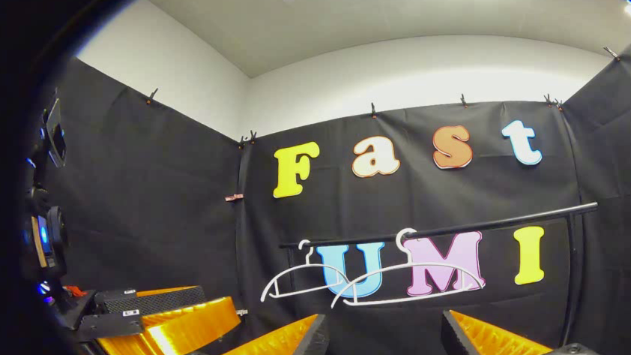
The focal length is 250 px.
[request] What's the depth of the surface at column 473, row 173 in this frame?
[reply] Close to 893 millimetres.
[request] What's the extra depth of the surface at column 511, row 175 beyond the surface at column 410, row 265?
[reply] 333 millimetres more distance.
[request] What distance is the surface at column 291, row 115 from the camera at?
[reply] The camera is 1930 millimetres from the surface at column 291, row 115.
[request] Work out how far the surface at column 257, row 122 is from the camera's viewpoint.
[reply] The depth is 2075 millimetres.
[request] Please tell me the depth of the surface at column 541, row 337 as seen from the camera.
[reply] Around 445 millimetres.
